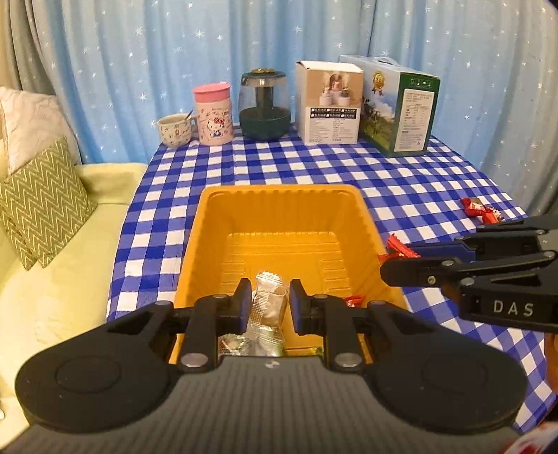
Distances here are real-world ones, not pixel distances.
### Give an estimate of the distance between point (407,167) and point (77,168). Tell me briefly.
About 123.3cm apart.

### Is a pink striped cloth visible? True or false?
false

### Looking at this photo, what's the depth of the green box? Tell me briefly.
Close to 47.5cm.

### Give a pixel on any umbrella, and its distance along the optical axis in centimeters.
I can't see the umbrella here.

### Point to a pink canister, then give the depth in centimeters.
(213,114), 54.7cm

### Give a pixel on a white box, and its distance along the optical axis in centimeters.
(330,104), 52.9cm

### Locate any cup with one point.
(173,130)

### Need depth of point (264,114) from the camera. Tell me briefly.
About 57.6cm.

